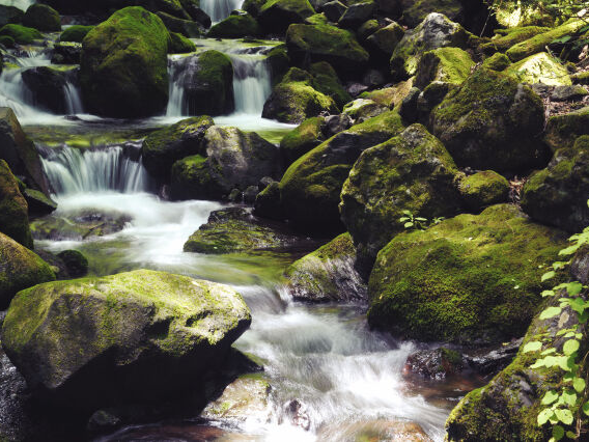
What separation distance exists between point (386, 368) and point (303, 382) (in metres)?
0.86

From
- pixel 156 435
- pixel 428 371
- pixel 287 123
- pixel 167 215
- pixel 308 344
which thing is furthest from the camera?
pixel 287 123

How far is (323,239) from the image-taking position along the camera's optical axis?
8813mm

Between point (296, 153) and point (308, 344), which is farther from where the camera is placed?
point (296, 153)

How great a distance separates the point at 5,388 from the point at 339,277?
4128 millimetres

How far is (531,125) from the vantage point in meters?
5.83

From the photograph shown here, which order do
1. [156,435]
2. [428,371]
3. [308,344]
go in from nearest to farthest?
1. [156,435]
2. [428,371]
3. [308,344]

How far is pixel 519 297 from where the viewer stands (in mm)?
4397

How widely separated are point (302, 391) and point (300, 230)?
15.9ft

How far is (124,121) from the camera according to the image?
47.8 ft

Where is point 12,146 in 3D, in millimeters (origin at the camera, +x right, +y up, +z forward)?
(-5767, 1519, 9399)

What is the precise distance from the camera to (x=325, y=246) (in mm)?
7066

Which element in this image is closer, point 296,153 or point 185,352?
point 185,352

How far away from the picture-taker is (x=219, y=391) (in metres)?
4.19

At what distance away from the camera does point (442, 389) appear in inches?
165

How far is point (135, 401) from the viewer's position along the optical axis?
3.92 meters

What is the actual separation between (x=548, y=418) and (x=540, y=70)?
23.8 ft

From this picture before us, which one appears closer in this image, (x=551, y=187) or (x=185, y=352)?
(x=185, y=352)

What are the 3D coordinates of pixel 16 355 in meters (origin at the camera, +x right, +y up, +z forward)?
(-2.27, -1.09, 3.73)

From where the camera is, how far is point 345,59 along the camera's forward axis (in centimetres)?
1747

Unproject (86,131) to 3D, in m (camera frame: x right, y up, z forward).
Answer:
(-5.92, 2.56, 13.10)

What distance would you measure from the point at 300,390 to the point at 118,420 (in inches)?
64.5

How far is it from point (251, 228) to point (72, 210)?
13.5ft
